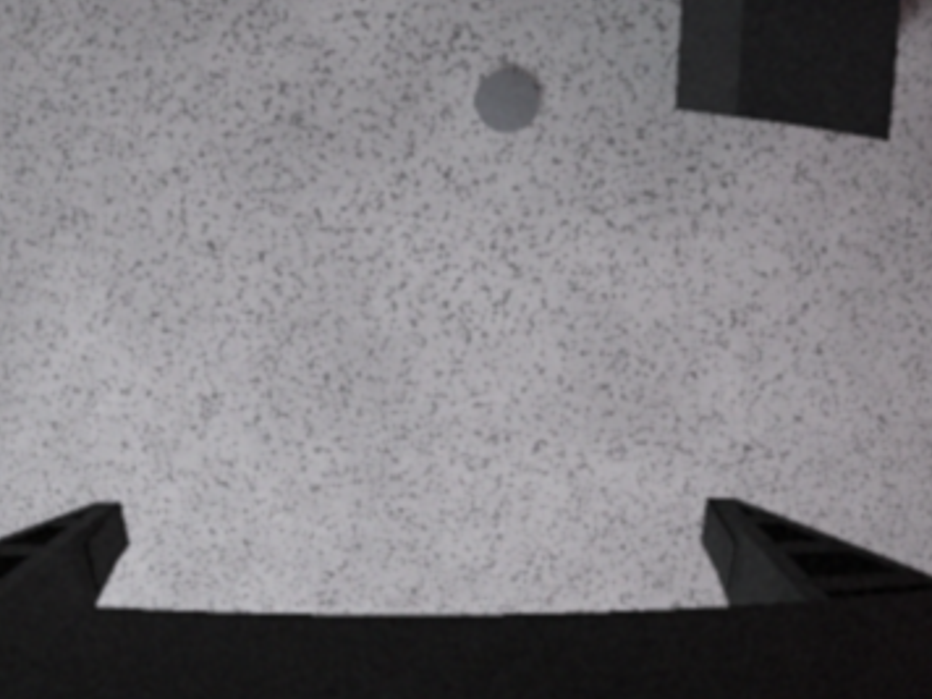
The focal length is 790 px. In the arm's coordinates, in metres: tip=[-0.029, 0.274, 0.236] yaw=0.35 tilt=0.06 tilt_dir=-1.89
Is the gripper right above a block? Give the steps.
Block: pixel (791, 53)
Going straight down, the gripper lands at: (449, 299)
Gap right in the picture ≈ 0.092 m
Gap up in the picture ≈ 0.089 m
Picture right, in the arm's axes = (cos(yaw), sin(yaw)) = (cos(0.35), sin(0.35)) = (0.939, 0.343)
Picture up, in the arm's axes = (-sin(yaw), cos(yaw)) = (-0.343, 0.939)
Move = gap right × picture right + gap up × picture up = 0.092 × (0.939, 0.343) + 0.089 × (-0.343, 0.939) = (0.056, 0.115) m
Target = tip + move = (-0.029, 0.274) + (0.056, 0.115) = (0.027, 0.389) m
Distance to move = √(0.056² + 0.115²) = 0.128 m
Lined up (within 0.02 m)? 0.128 ≥ 0.02, so no
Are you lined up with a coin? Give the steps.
Coin: pixel (506, 100)
Going straight down, the gripper lands at: (449, 299)
Gap right in the picture ≈ 0.019 m
Gap up in the picture ≈ 0.071 m
Picture right, in the arm's axes = (cos(yaw), sin(yaw)) = (cos(0.35), sin(0.35)) = (0.939, 0.343)
Picture up, in the arm's axes = (-sin(yaw), cos(yaw)) = (-0.343, 0.939)
Move = gap right × picture right + gap up × picture up = 0.019 × (0.939, 0.343) + 0.071 × (-0.343, 0.939) = (-0.007, 0.073) m
Target = tip + move = (-0.029, 0.274) + (-0.007, 0.073) = (-0.036, 0.347) m
Distance to move = √((-0.007)² + 0.073²) = 0.073 m
Lined up (within 0.02 m)? 0.073 ≥ 0.02, so no
